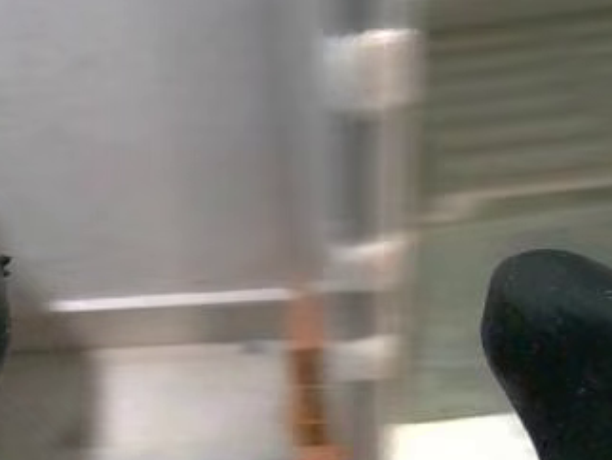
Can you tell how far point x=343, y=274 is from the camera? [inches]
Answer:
18.6 in
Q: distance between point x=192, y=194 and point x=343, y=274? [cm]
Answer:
51.5 cm
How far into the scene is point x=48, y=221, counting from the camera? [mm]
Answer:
966 mm
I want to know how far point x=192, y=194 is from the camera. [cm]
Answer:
95.5 cm
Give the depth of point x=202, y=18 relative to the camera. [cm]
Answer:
83.7 cm
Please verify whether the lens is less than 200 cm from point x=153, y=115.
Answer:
yes
